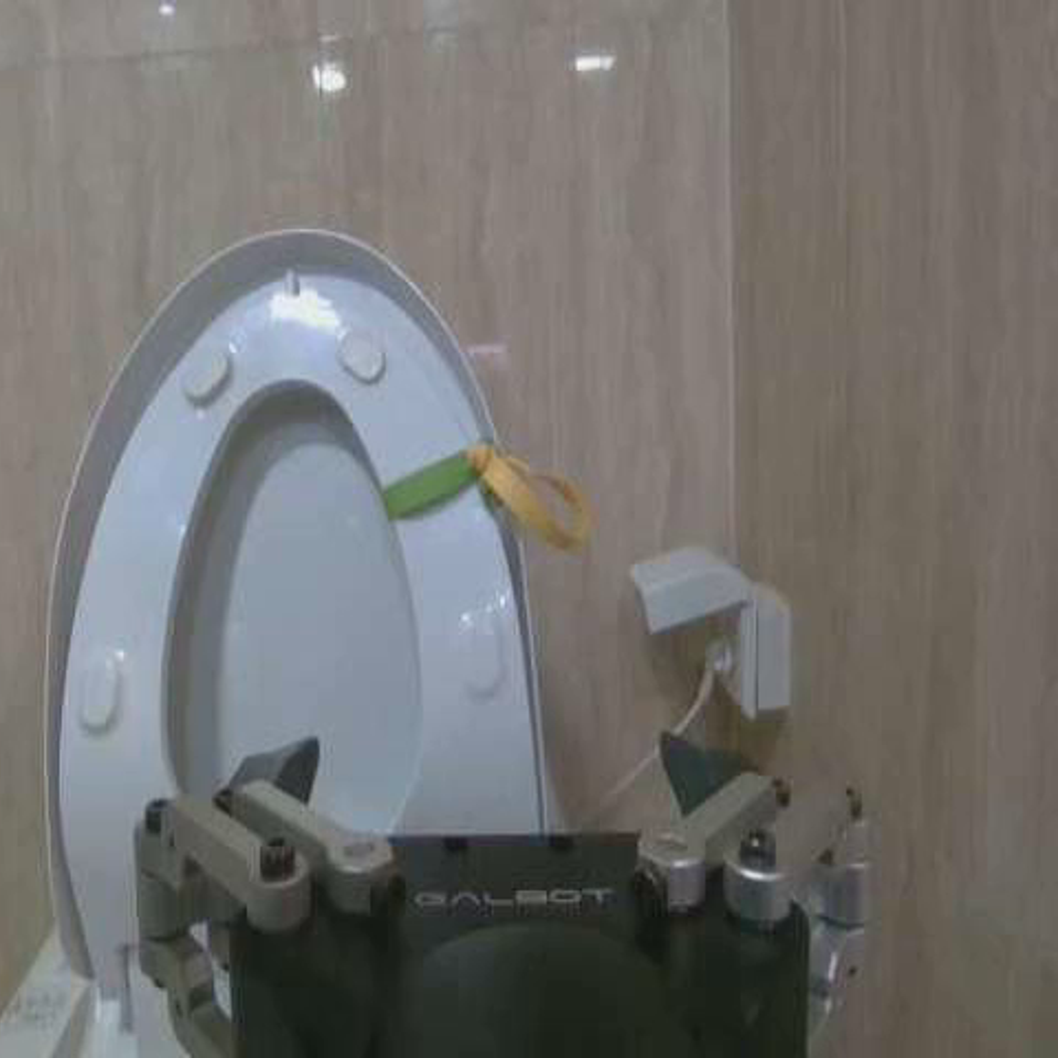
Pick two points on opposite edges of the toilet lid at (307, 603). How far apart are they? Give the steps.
Actual size: about 37.2 cm
Endpoints: (50, 624), (522, 587)
Size in pixels = sqrt((522 - 50)^2 + (624 - 587)^2) = 473 px
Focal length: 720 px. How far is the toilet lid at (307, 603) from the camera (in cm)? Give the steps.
Depth = focal length * actual size / size in pixels = 720 * 37.2 / 473 = 56.6 cm
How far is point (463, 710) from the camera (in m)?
0.541
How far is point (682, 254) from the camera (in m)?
0.874
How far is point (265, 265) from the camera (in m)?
0.627
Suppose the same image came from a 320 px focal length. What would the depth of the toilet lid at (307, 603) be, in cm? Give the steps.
Depth = focal length * actual size / size in pixels = 320 * 37.2 / 473 = 25.2 cm
